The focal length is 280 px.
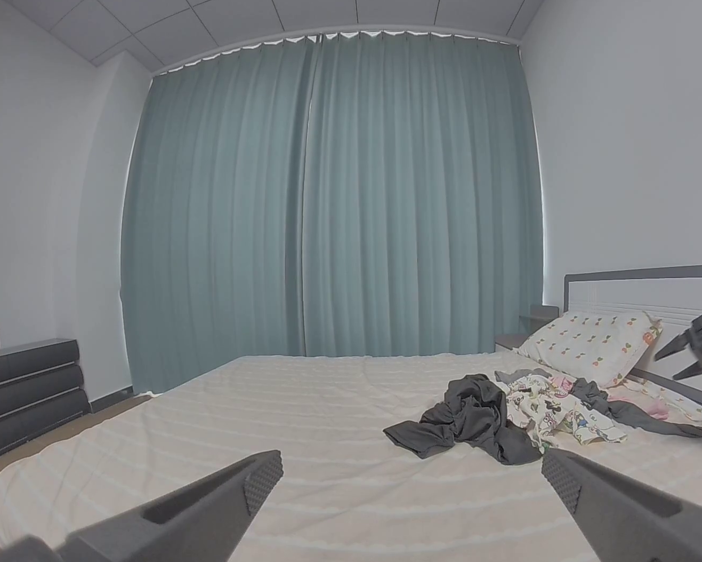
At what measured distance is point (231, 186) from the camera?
197.3cm

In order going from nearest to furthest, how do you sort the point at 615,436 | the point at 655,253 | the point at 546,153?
the point at 615,436
the point at 655,253
the point at 546,153

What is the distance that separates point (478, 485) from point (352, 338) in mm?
1438

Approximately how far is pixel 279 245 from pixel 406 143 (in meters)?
1.107

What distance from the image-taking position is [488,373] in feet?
3.369

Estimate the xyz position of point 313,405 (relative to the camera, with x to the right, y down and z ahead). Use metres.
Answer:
(-0.132, 0.399, 0.850)

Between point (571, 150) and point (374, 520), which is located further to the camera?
point (571, 150)

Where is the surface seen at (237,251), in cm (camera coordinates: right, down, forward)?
(-80.3, -21.5, 194.6)

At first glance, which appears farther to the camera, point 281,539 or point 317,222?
point 317,222

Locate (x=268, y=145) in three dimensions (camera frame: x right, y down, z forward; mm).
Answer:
(-621, -977, 1946)

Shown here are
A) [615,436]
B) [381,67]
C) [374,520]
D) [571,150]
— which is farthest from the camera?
[381,67]

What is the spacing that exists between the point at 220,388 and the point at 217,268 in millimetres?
1142

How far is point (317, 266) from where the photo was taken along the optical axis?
185.4 centimetres

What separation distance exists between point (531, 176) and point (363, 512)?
7.108ft

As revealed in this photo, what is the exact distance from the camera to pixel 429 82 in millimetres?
1820

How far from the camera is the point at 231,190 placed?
6.464ft

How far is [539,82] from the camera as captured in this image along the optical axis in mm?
1528

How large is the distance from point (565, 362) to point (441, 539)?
0.972 meters

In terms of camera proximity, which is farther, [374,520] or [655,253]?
[655,253]

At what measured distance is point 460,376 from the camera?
1.044 meters

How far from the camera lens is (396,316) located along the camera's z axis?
1.768m

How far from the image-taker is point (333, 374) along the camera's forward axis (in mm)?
1202

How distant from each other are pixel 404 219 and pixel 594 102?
1.334 metres
